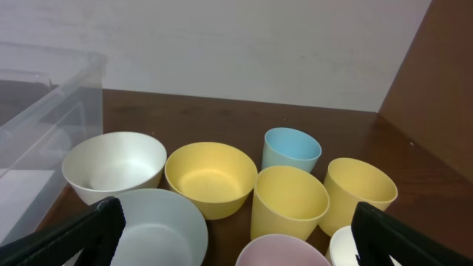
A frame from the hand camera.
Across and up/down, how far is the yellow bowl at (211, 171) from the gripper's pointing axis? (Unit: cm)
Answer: Left 3.7 cm, then down 13.5 cm.
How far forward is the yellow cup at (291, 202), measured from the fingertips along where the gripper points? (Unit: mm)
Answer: 152 mm.
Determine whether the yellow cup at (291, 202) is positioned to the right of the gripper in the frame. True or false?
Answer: True.
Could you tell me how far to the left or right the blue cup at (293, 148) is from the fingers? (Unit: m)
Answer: Right 0.085 m.
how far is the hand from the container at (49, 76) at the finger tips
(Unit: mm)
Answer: 397 mm.
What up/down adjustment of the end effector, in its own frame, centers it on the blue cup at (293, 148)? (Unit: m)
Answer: Down 0.098 m.
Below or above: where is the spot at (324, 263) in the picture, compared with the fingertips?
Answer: Below.
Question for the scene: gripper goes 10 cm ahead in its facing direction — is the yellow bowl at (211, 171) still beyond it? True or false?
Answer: True.
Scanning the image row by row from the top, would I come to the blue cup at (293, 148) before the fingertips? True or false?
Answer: True.
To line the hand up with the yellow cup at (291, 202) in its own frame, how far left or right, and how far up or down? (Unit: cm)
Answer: Right 6.7 cm, then down 12.2 cm.
